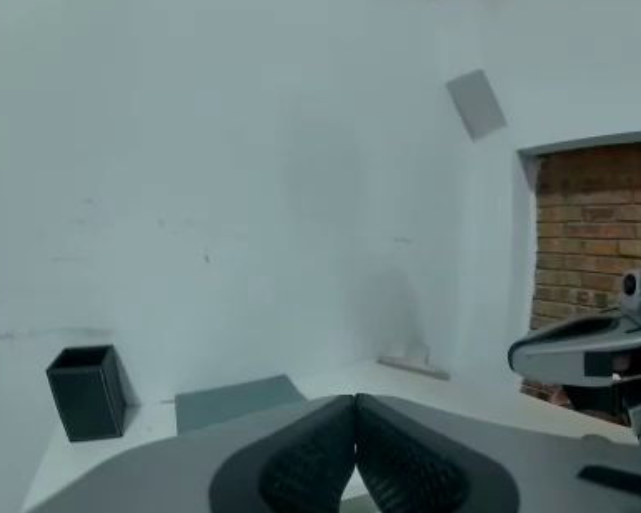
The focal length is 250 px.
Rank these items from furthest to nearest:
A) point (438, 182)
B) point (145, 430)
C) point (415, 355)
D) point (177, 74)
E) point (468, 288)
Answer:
point (468, 288) > point (438, 182) > point (415, 355) > point (177, 74) > point (145, 430)

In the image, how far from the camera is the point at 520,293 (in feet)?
2.633

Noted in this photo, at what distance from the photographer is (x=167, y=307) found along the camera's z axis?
1.477 feet

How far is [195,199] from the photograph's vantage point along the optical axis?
0.470 meters

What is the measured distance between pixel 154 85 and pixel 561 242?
53.18 inches

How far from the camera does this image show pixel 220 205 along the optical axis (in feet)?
1.614

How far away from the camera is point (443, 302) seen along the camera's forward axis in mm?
819

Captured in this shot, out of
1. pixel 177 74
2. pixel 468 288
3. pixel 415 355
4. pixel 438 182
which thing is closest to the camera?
pixel 177 74

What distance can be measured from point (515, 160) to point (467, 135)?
0.717 ft

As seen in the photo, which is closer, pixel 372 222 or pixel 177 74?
pixel 177 74

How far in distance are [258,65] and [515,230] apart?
95.3 cm

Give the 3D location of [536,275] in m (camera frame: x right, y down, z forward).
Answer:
(0.902, 0.069, 0.826)

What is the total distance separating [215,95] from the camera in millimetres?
472

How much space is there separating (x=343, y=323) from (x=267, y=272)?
0.239 meters

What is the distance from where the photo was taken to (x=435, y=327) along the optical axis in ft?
2.630

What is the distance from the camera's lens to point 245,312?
51.9cm

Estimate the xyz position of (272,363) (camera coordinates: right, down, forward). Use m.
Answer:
(-0.114, 0.242, 0.544)

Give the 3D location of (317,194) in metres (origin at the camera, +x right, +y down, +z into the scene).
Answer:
(-0.009, -0.147, 0.586)

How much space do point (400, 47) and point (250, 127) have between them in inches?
24.68

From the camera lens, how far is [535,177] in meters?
0.825

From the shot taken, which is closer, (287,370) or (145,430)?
(145,430)

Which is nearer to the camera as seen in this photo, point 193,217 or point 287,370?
point 193,217

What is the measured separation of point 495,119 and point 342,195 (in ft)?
2.364
